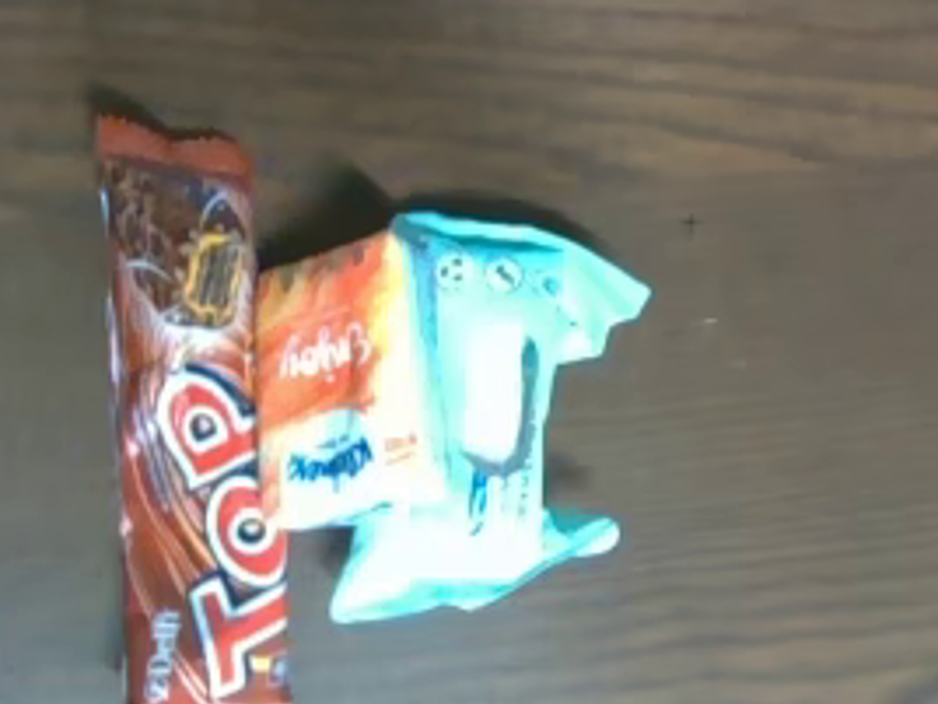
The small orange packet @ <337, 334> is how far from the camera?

31.2 centimeters

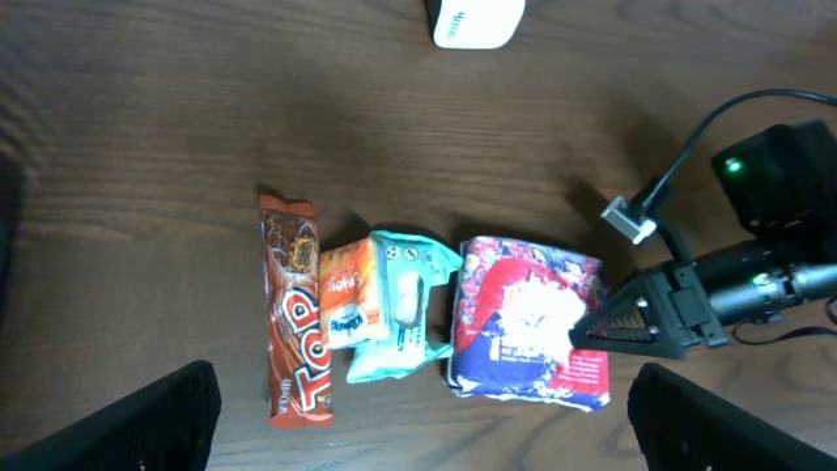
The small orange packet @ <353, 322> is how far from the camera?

30.4 centimeters

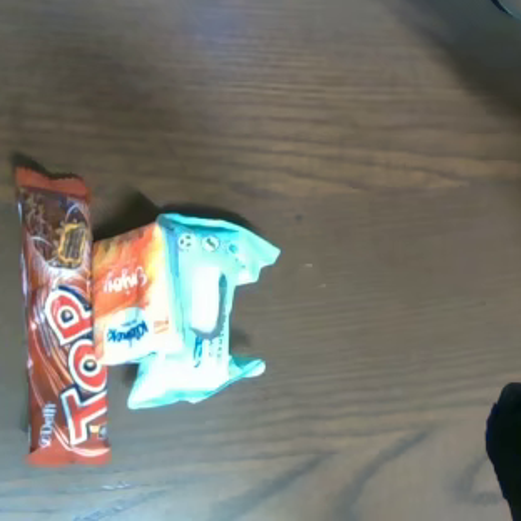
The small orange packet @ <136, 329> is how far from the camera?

30.3 centimeters

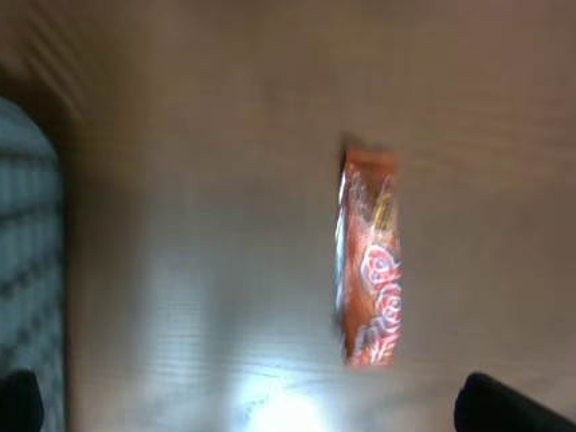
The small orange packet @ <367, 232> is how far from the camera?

37.6 centimeters

